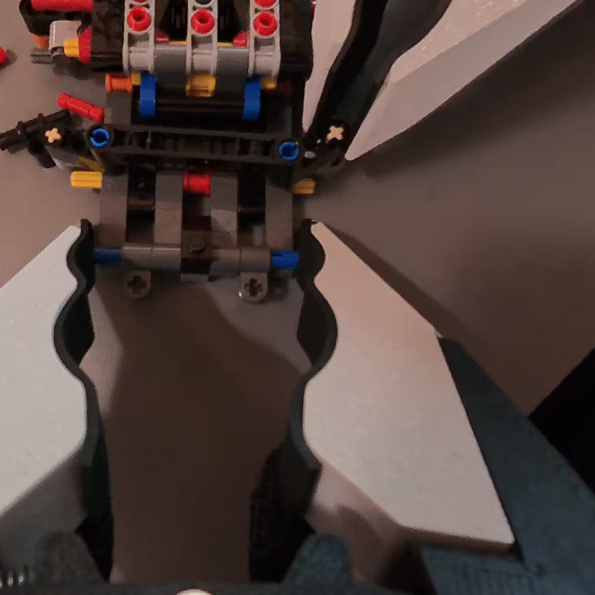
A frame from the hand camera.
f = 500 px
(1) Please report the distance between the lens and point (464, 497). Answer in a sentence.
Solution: The photo places point (464, 497) at a depth of 7.2 centimeters.
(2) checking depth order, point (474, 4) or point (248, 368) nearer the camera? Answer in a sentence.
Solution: Depth-wise, of point (474, 4) and point (248, 368), the nearer is point (474, 4).
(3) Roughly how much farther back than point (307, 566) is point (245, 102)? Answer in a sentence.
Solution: Point (245, 102) sits deeper in the scene than point (307, 566), by 7.1 centimeters.
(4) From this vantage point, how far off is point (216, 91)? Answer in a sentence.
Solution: Relative to the camera, point (216, 91) sits at a depth of 13.0 centimeters.
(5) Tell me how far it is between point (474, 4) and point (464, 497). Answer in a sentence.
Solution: From point (474, 4) to point (464, 497) it is 9.5 centimeters.
